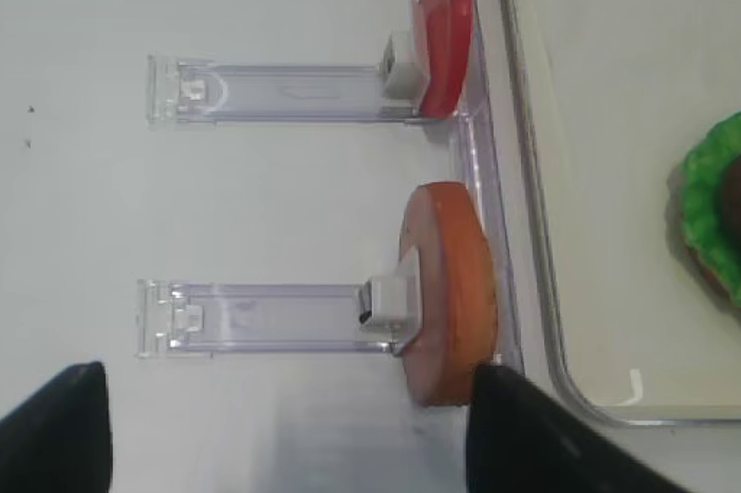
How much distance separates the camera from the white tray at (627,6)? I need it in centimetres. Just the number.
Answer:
41.9
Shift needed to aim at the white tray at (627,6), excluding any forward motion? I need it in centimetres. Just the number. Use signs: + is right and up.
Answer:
(+20.4, +3.7)
